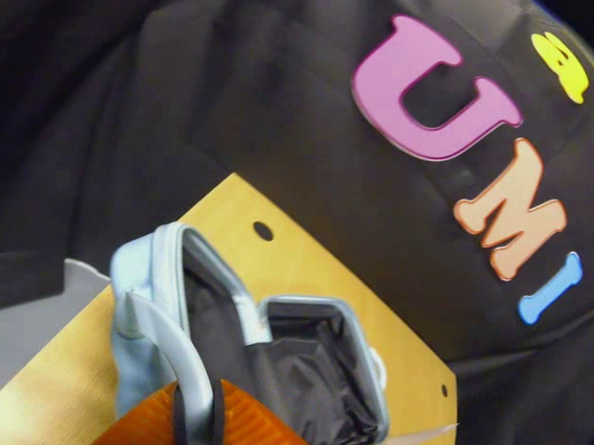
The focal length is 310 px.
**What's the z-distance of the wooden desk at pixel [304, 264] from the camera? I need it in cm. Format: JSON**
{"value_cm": 68.8}

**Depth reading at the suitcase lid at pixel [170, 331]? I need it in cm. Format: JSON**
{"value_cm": 12.0}

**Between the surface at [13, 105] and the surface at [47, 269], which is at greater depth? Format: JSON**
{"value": "surface at [47, 269]"}

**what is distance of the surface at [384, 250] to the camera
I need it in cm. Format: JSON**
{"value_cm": 76.3}

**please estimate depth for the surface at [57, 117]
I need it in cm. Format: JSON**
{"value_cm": 47.9}

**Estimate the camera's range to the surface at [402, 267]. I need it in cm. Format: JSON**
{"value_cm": 77.1}

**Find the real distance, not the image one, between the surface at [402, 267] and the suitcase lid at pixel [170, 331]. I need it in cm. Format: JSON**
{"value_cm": 73.6}

